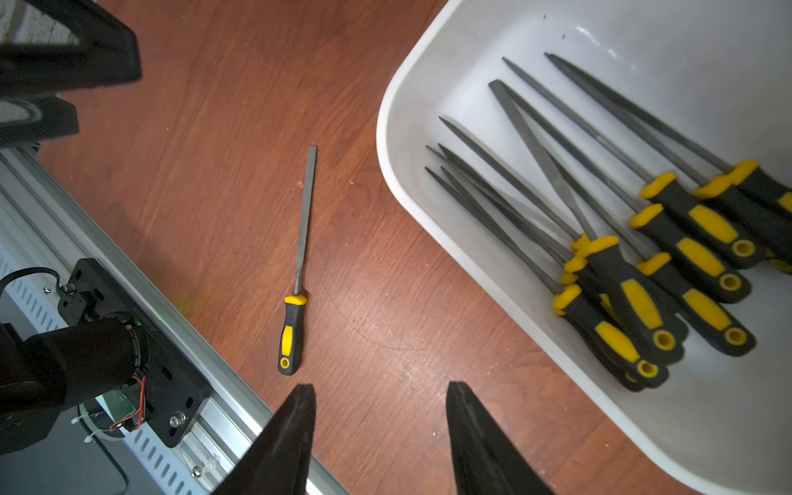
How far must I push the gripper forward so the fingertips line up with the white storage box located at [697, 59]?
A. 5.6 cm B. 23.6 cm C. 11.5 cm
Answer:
C. 11.5 cm
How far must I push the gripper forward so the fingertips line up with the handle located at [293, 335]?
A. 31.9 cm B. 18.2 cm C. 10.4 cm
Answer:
C. 10.4 cm
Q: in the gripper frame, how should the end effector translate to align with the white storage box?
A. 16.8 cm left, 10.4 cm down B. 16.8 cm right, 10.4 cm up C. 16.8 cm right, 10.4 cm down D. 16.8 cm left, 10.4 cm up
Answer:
B. 16.8 cm right, 10.4 cm up
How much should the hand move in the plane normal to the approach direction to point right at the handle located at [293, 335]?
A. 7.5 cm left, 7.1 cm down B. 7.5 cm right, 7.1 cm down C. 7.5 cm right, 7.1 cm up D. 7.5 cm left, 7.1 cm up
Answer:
A. 7.5 cm left, 7.1 cm down
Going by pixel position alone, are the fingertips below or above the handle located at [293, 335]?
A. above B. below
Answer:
B. below
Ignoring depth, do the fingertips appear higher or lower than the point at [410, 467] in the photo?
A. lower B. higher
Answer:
B. higher
